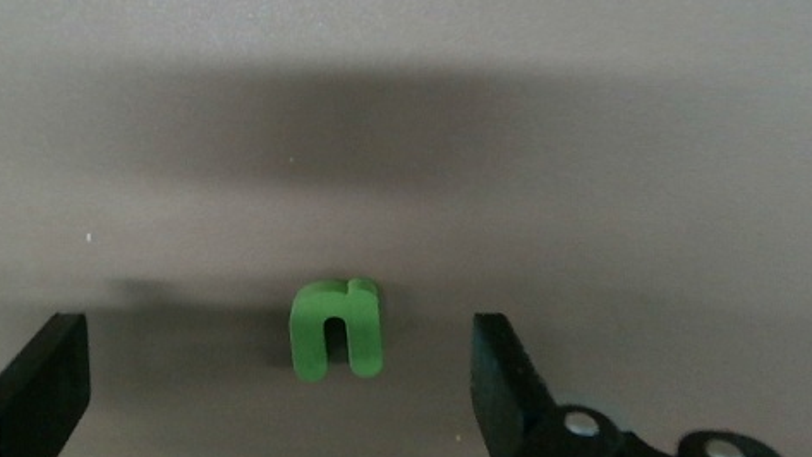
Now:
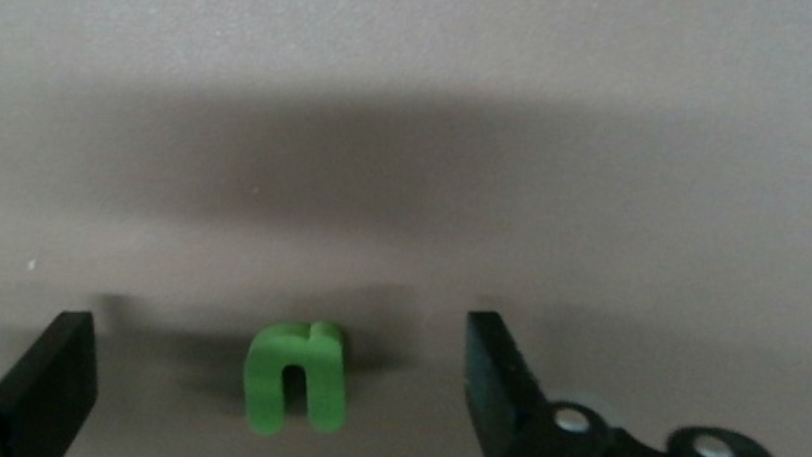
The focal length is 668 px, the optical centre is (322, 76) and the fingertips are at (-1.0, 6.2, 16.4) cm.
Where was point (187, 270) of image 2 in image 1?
[231, 236]
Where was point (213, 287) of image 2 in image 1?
[256, 250]
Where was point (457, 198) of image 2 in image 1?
[479, 158]
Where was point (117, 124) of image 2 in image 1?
[160, 104]
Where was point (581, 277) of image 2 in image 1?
[596, 228]
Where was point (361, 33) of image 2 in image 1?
[383, 9]
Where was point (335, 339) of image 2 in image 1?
[371, 293]
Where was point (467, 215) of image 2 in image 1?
[489, 174]
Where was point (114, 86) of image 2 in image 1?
[155, 69]
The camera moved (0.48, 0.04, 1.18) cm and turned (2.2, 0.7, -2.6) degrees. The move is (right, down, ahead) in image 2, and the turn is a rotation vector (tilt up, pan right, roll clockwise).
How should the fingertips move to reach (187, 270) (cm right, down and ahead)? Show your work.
Match in image 1: (231, 236)
Lens distortion: small
With the camera's turn undone = (231, 236) rotated by (-2.2, -0.7, 2.6) degrees = (214, 259)
Disparity in x = 214 - 187 = 27 px
Pixels from centre = 214 - 322 = -108 px
Depth = (focal length * move right - pixels from centre * move ahead) / disparity = (668 * 0.48 - (-108) * 1.18) / 27 = (320.64 - (-127.44)) / 27 = 448.08 / 27 = 16.6 cm
Right of the camera = (x - centre x) * depth / focal length = (187 - 322) * 16.6 / 668 = -3.4 cm
Down from the camera = (y - centre y) * depth / focal length = (270 - 76) * 16.6 / 668 = 4.8 cm
Offset = (right, down, depth) - fingertips = (-3.4, 4.8, 16.6) - (-1.0, 6.2, 16.4) = (-2.4, -1.4, 0.2) cm
Would closing now pinch that exact spot? maybe
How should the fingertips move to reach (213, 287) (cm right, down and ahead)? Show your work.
Match in image 1: (256, 250)
Lens distortion: small
With the camera's turn undone = (256, 250) rotated by (-2.2, -0.7, 2.6) degrees = (238, 275)
Disparity in x = 238 - 213 = 25 px
Pixels from centre = 238 - 322 = -84 px
Depth = (focal length * move right - pixels from centre * move ahead) / disparity = (668 * 0.48 - (-84) * 1.18) / 25 = (320.64 - (-99.12)) / 25 = 419.76 / 25 = 16.8 cm
Right of the camera = (x - centre x) * depth / focal length = (213 - 322) * 16.8 / 668 = -2.7 cm
Down from the camera = (y - centre y) * depth / focal length = (287 - 76) * 16.8 / 668 = 5.3 cm
Offset = (right, down, depth) - fingertips = (-2.7, 5.3, 16.8) - (-1.0, 6.2, 16.4) = (-1.7, -0.9, 0.4) cm
Would closing now pinch that exact spot? yes
